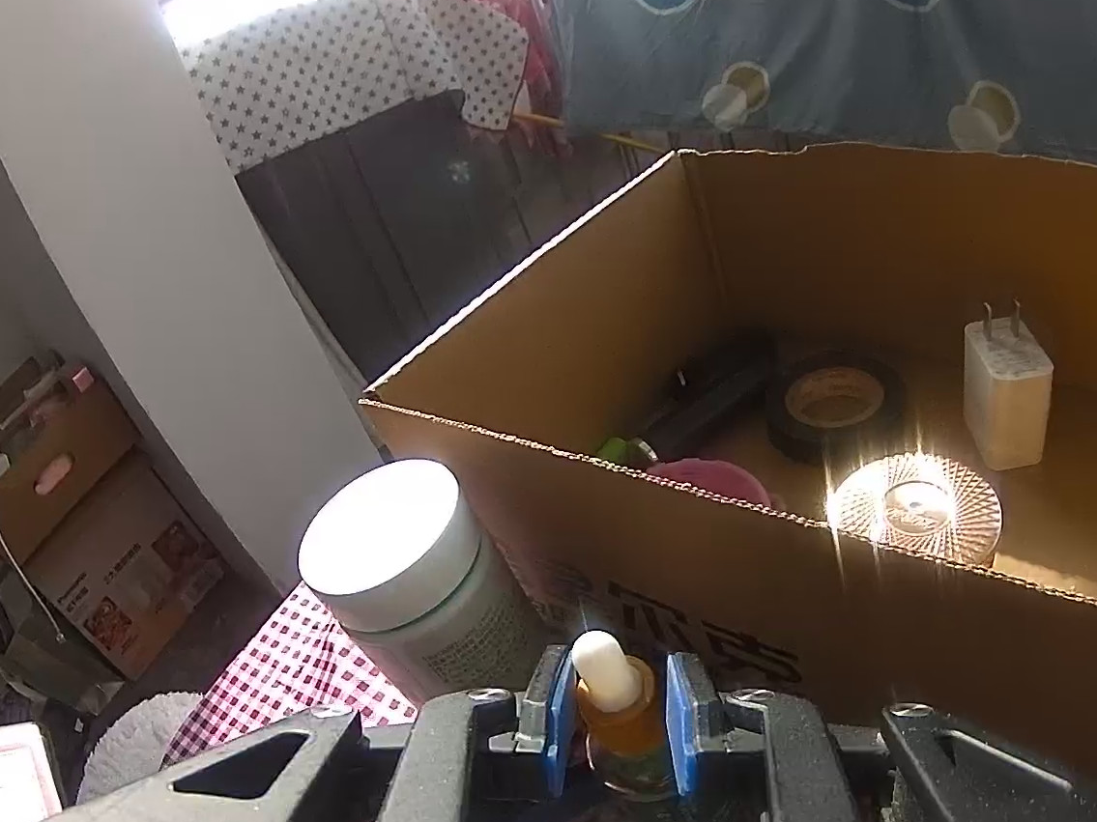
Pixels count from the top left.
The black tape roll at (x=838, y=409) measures 6.1 cm across.
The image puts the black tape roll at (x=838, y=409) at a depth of 30.9 cm.
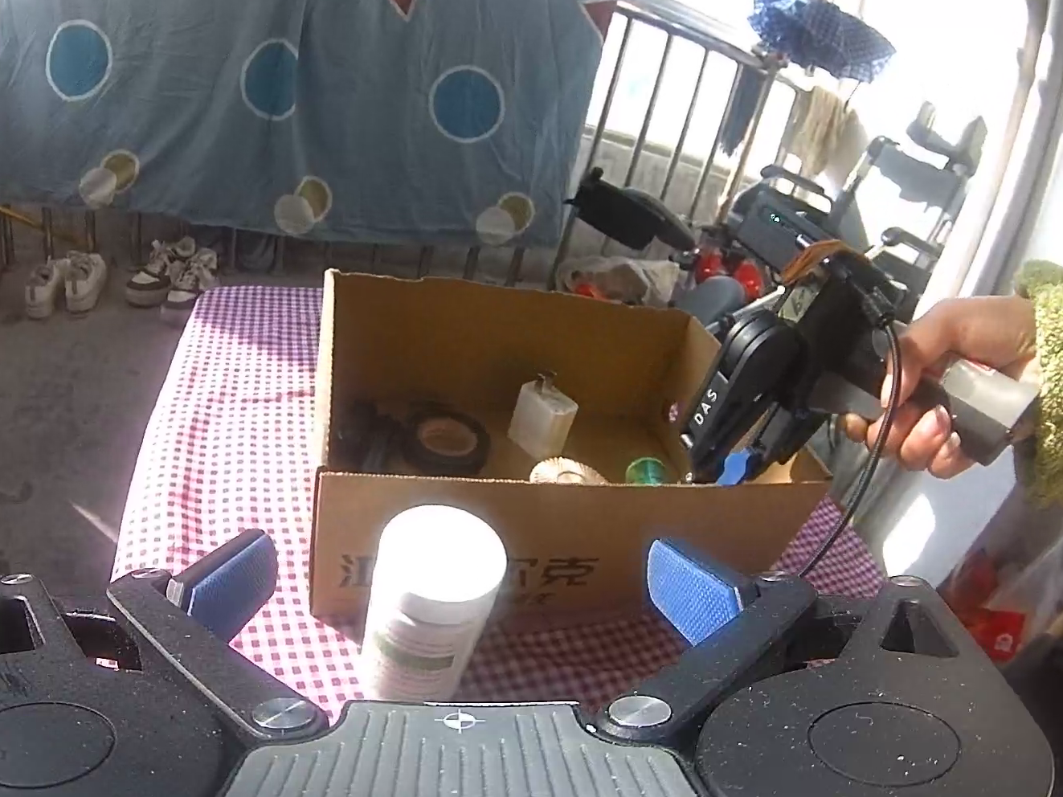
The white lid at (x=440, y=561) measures 5.0 cm across.
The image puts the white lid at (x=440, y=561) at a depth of 22.8 cm.
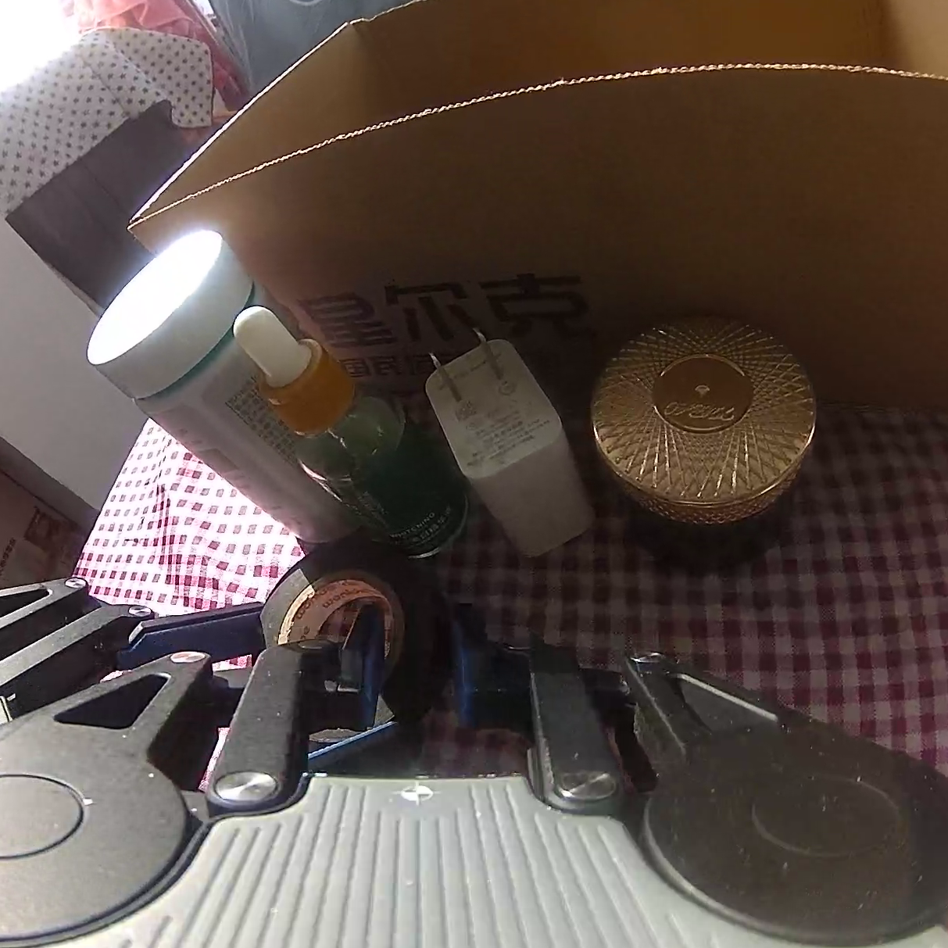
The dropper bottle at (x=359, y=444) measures 2.6 cm across.
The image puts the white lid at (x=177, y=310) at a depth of 12.7 cm.
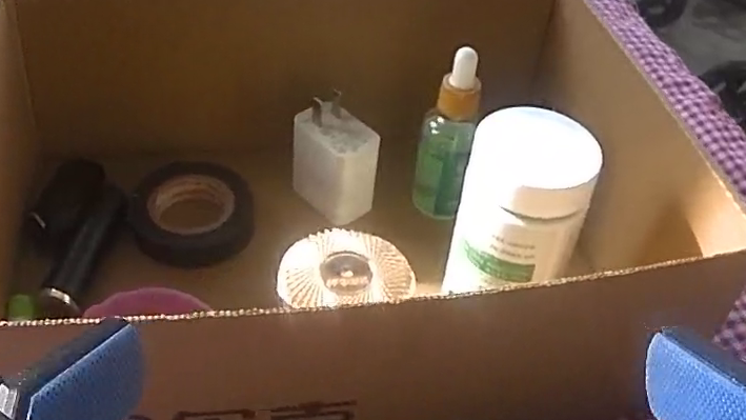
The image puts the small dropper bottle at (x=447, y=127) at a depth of 38.5 cm.
